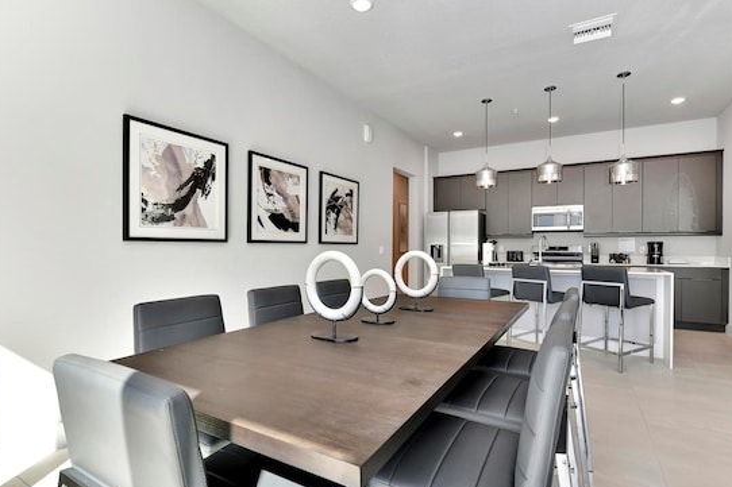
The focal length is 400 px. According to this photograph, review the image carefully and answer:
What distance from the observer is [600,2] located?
2875 millimetres

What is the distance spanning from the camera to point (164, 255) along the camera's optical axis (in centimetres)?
264

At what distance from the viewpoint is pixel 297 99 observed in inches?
151

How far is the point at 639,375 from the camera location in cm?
349

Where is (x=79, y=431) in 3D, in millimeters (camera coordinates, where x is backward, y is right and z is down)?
(-812, -599, 391)

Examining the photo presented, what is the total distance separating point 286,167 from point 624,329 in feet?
12.8

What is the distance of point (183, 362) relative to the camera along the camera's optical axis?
49.3 inches

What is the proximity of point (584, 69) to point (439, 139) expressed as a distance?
103 inches

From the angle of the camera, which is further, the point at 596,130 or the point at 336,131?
the point at 596,130

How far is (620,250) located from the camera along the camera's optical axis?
6.06 metres

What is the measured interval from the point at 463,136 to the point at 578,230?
2.22 metres

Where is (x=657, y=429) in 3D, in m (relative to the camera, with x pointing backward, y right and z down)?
(-2.45, 1.77, 1.14)

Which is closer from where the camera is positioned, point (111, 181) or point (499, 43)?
point (111, 181)

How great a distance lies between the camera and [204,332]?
6.20 ft

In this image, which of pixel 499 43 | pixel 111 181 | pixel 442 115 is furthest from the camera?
pixel 442 115

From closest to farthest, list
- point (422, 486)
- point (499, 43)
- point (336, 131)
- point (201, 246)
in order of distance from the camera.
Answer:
point (422, 486)
point (201, 246)
point (499, 43)
point (336, 131)

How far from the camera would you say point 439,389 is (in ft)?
3.33

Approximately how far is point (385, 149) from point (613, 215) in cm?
346

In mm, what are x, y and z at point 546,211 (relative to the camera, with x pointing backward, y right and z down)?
(-6237, 2761, -492)

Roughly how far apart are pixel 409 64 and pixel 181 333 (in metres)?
3.16

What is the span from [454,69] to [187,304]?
3300mm

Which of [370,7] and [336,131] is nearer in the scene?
[370,7]

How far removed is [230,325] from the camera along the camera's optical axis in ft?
10.2
